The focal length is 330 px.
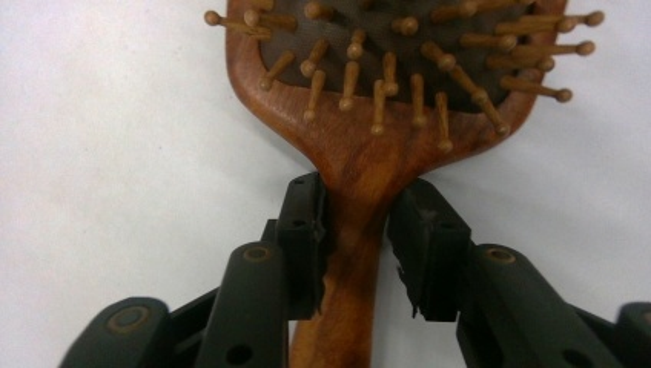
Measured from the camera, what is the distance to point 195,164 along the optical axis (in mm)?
105

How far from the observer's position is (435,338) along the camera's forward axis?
0.387 ft

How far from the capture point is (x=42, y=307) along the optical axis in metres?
0.12

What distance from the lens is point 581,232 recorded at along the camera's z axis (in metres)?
0.11

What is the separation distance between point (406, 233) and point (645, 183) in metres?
0.09

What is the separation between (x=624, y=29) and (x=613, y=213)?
0.06m

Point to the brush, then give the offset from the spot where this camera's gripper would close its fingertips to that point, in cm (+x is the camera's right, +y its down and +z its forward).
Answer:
(369, 154), offset (0.2, -1.3, -3.4)

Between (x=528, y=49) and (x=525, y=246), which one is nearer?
(x=528, y=49)

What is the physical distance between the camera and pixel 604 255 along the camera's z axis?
0.365 ft

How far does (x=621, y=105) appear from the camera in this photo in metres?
0.10

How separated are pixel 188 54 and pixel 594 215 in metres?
0.14

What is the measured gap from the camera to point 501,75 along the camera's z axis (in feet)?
0.23

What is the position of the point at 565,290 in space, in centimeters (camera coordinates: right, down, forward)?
(8.3, 3.7, 11.4)

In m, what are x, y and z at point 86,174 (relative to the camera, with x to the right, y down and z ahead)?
(-0.076, -0.003, 0.105)

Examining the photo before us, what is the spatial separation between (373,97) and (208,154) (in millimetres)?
57

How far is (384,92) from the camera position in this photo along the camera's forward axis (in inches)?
2.72

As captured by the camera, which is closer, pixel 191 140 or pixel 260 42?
pixel 260 42

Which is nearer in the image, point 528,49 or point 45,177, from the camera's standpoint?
point 528,49
